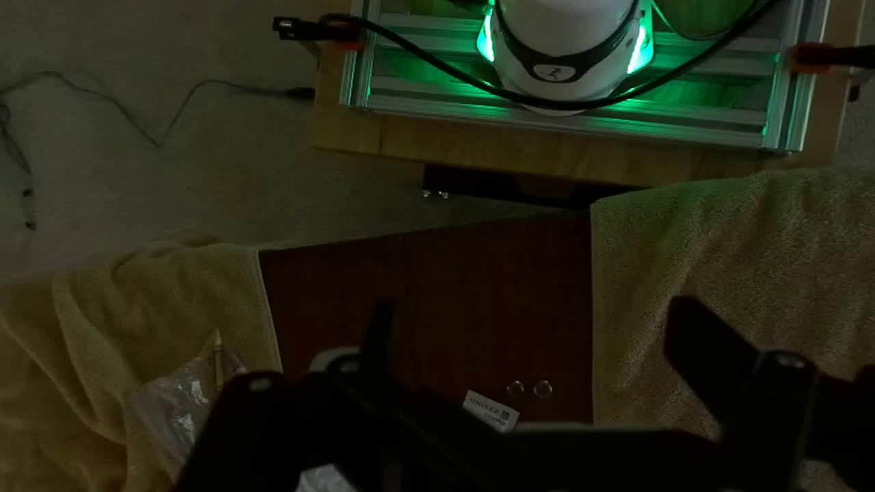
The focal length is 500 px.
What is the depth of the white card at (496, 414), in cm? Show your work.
Real size ≈ 6.5 cm
Edges: (463, 400), (515, 423)
Size in pixels = √((515 − 463)² + (423 − 400)²) = 57 px
Distance from the camera = focal length × real size / size in pixels = 500 × 6.5 / 57 = 57.0 cm
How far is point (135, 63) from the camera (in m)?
1.59
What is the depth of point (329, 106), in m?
0.65
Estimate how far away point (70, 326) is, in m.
0.68
